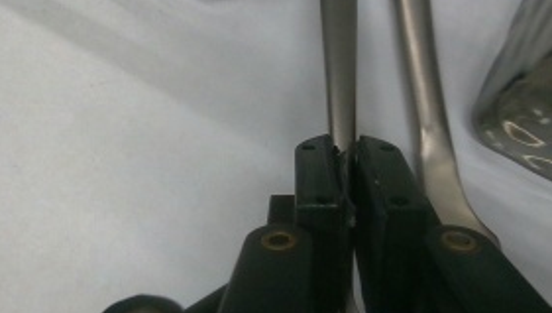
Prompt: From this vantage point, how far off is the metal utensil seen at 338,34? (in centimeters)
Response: Maybe 13.1 centimeters.

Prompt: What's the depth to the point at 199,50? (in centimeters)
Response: Roughly 14.0 centimeters from the viewpoint.

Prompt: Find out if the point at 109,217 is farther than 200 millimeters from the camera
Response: No.

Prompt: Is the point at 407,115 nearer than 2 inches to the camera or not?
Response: No.

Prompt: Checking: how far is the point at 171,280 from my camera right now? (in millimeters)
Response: Estimated at 126 millimeters.

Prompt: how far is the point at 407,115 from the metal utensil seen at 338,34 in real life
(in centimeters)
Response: About 3.3 centimeters apart.

